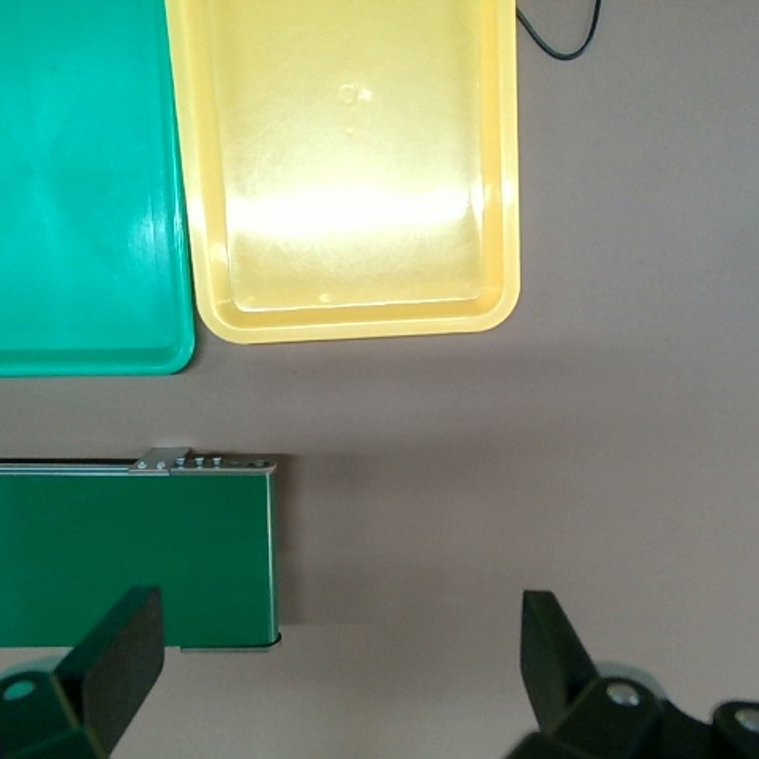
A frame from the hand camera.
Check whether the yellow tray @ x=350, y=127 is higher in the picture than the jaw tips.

Yes.

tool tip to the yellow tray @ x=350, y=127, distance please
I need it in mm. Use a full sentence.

The straight-line distance between the gripper tips and the yellow tray is 433 mm.

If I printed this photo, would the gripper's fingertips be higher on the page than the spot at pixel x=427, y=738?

Yes.

